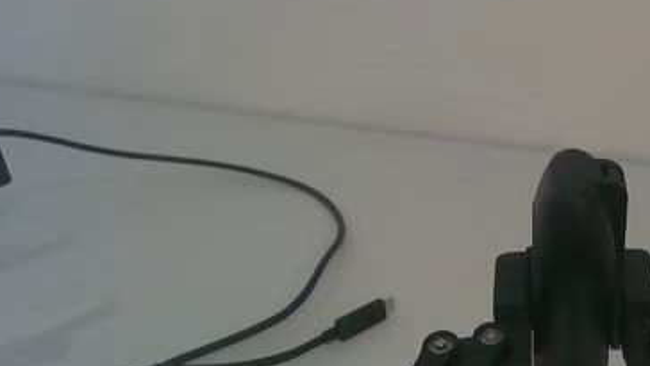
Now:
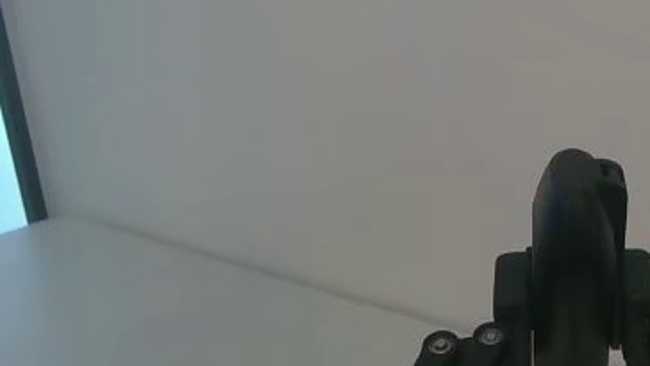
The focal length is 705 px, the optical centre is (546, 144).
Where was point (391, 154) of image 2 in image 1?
out of view
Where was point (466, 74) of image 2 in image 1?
out of view
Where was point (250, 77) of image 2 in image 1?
out of view
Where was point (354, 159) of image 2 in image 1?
out of view
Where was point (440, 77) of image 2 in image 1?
out of view
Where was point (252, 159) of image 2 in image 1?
out of view
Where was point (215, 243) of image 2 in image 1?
[74, 73]
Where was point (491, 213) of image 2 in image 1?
out of view
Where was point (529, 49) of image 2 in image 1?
out of view
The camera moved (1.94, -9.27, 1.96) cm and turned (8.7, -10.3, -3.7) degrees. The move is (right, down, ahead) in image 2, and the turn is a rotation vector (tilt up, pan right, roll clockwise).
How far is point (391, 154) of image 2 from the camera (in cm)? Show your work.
Match in image 1: out of view, so can't triangulate
Estimated depth ≈ 61.3 cm
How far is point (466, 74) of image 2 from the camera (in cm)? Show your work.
Match in image 1: out of view, so can't triangulate
Estimated depth ≈ 55.6 cm
